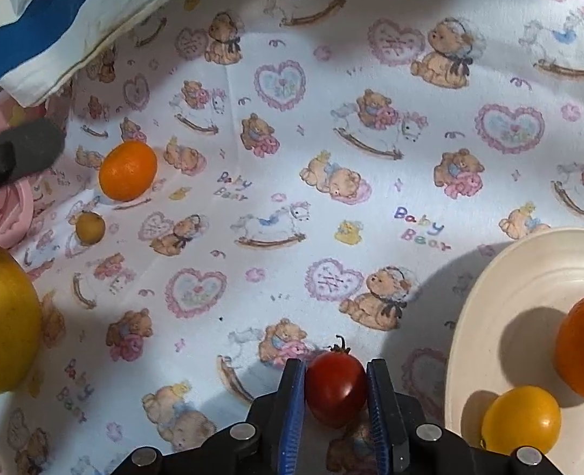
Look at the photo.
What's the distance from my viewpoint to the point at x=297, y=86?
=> 18.1cm
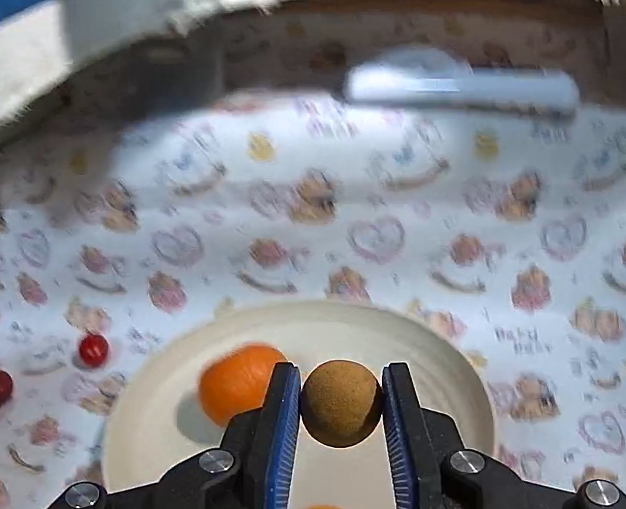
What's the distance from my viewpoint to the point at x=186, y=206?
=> 27.7cm
